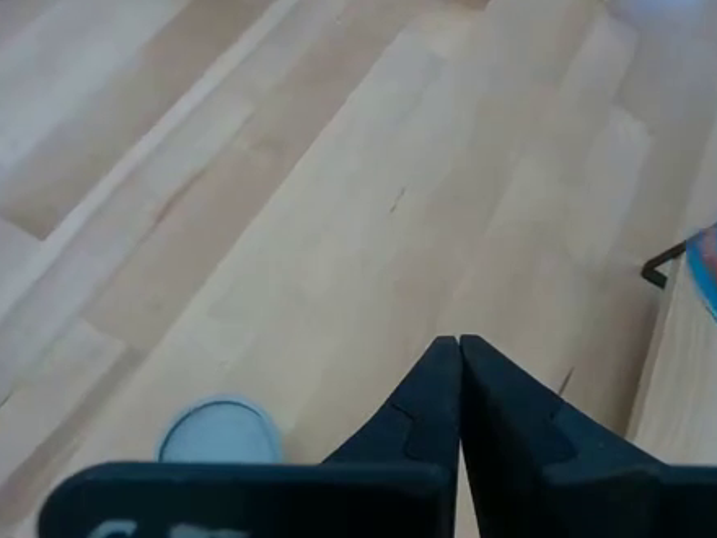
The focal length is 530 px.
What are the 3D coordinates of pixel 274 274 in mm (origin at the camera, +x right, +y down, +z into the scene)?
(-54, 4, 349)

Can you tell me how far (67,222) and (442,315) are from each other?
0.803ft

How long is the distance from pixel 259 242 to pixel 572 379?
0.765 ft

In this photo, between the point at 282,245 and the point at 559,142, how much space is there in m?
0.244

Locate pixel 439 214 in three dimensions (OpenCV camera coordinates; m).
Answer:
(0.060, -0.040, 0.383)

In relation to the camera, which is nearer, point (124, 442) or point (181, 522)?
point (181, 522)

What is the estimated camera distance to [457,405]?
7.4 centimetres

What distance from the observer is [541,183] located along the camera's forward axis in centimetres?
40.6

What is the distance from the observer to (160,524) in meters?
0.037

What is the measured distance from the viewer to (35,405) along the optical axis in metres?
0.304

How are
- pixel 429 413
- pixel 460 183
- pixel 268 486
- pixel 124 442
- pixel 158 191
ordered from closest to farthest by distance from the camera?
1. pixel 268 486
2. pixel 429 413
3. pixel 124 442
4. pixel 158 191
5. pixel 460 183

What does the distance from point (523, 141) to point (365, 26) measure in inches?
6.28

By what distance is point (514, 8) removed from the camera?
46.6 cm

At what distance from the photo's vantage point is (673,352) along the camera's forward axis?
0.326m

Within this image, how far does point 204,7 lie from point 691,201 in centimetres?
42.7

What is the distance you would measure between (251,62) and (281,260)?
0.522ft

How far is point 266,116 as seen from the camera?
388 mm

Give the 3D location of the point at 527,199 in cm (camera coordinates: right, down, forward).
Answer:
(13.1, -5.4, 40.0)

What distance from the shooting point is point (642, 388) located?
32.1 centimetres

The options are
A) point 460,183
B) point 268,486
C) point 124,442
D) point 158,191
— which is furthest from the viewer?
point 460,183

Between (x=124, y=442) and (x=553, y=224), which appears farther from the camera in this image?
(x=553, y=224)

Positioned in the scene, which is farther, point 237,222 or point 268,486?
point 237,222

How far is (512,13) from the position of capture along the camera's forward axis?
46.3 cm
